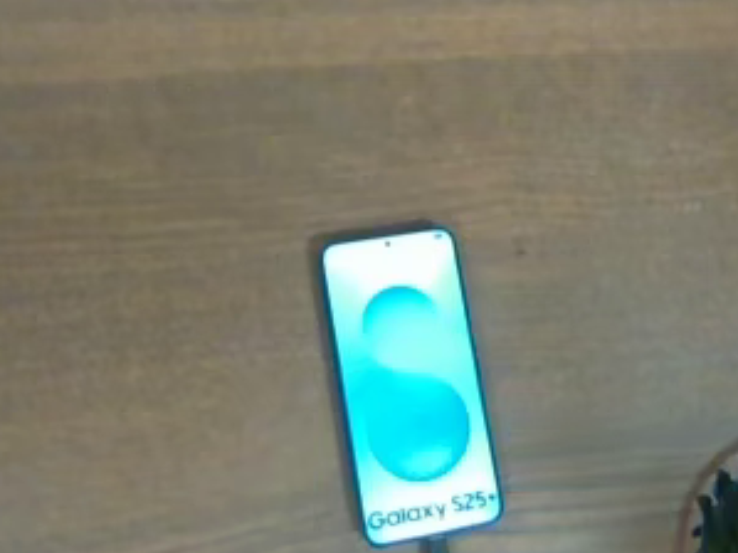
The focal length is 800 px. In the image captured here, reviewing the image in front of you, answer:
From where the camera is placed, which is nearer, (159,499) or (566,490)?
(159,499)

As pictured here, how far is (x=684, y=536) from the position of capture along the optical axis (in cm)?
45.6

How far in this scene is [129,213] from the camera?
0.42 m

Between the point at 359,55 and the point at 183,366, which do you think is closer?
the point at 183,366

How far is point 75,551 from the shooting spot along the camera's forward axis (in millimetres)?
398

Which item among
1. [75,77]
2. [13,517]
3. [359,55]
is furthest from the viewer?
[359,55]

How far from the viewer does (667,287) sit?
47.2cm

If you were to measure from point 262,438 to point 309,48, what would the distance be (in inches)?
8.54

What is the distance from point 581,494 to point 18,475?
0.963 ft

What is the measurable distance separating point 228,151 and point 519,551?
266 mm

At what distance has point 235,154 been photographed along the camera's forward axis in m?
0.44

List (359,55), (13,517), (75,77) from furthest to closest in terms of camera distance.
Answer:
1. (359,55)
2. (75,77)
3. (13,517)

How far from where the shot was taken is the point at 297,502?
1.378 ft

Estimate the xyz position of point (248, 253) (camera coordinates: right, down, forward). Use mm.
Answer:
(-65, -13, 431)

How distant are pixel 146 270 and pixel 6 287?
0.07 m

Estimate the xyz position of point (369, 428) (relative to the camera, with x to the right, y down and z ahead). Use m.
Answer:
(0.000, 0.078, 0.422)

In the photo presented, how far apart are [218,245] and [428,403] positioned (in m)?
0.14

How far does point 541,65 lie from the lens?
0.47 metres

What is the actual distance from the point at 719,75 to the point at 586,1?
0.10m

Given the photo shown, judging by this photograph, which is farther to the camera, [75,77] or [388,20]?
[388,20]

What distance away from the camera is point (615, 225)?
471mm

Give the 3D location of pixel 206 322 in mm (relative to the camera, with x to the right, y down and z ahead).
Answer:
(-86, 23, 423)

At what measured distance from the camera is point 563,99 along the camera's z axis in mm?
475
